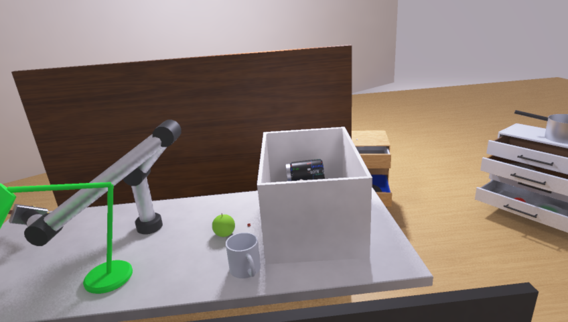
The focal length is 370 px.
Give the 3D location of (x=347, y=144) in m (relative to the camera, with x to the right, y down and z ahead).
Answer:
(0.189, -0.049, 1.094)

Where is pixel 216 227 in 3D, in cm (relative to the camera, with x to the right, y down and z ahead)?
(-18.7, 18.3, 101.1)

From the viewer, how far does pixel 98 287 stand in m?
0.850

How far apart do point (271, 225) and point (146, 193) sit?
0.409m

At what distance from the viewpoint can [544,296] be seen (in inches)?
65.36

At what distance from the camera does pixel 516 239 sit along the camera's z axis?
2054 mm

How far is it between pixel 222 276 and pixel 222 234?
14.9 cm

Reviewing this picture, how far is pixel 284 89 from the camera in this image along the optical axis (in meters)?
1.425

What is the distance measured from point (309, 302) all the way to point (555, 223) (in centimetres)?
137.4

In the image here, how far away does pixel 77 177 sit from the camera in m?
1.490

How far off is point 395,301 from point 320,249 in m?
0.386

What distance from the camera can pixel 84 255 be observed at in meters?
1.002

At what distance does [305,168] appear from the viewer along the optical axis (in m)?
1.118

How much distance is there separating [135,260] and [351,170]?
634mm

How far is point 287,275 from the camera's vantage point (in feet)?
2.862

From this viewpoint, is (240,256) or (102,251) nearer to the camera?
(240,256)

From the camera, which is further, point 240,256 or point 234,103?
point 234,103

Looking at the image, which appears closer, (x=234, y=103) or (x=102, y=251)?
(x=102, y=251)

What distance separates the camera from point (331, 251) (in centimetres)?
90.3

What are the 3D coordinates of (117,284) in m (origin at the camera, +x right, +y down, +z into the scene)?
(-0.391, 0.290, 0.862)

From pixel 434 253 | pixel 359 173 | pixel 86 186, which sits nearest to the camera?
pixel 86 186

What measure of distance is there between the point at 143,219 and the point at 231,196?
300 mm

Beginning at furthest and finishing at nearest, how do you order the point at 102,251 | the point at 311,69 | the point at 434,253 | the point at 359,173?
the point at 434,253 → the point at 311,69 → the point at 102,251 → the point at 359,173
